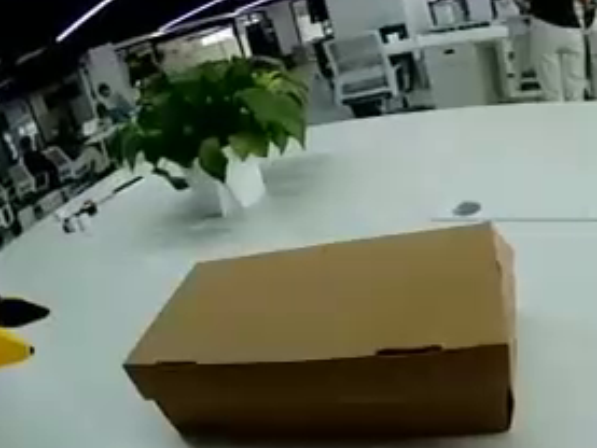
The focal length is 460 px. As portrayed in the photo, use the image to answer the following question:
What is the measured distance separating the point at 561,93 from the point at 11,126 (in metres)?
6.427

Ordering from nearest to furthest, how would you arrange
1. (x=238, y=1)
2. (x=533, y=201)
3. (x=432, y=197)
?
(x=533, y=201) → (x=432, y=197) → (x=238, y=1)

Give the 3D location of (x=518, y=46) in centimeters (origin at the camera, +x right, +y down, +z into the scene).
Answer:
(139.6, -122.2, 259.7)

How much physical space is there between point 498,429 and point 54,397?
524 mm

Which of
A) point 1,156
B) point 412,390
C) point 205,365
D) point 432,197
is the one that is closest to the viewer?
point 412,390

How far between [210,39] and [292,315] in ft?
22.268

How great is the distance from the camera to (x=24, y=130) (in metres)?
5.535

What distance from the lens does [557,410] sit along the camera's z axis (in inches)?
10.62

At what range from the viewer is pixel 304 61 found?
5.822m

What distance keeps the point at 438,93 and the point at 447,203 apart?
2799 mm

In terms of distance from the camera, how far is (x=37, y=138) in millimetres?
5671

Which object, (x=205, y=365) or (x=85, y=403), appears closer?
(x=205, y=365)

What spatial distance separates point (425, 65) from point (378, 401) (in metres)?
3.402

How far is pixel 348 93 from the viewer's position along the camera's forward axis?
11.202 ft

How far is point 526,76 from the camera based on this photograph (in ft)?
8.790

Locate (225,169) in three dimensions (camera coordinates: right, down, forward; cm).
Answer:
(-11.9, -8.9, 72.6)

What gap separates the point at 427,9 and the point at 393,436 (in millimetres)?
6055

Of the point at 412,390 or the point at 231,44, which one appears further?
the point at 231,44

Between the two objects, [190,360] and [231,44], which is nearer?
[190,360]

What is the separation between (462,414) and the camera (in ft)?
0.891

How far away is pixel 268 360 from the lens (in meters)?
0.292

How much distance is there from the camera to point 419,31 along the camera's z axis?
516.4 centimetres

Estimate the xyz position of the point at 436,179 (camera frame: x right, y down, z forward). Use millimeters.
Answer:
(220, -74, 707)
